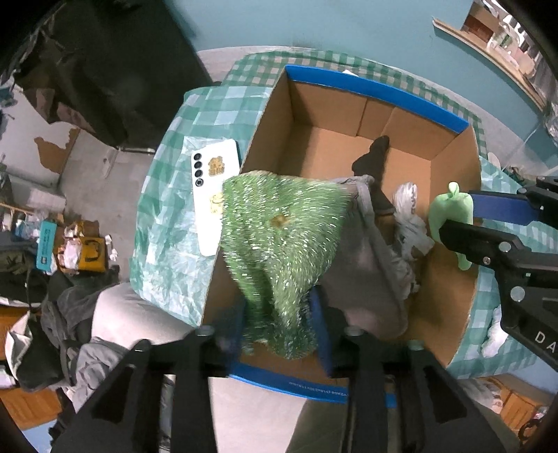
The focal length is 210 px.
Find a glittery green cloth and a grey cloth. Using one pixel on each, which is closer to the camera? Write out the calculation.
Glittery green cloth: at (281, 224), depth ≈ 11.1 cm
Grey cloth: at (359, 283), depth ≈ 20.1 cm
Compare the depths: 11.1 < 20.1
Answer: glittery green cloth
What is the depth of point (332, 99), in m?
0.213
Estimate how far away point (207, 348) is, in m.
0.072
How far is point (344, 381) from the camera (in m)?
0.166
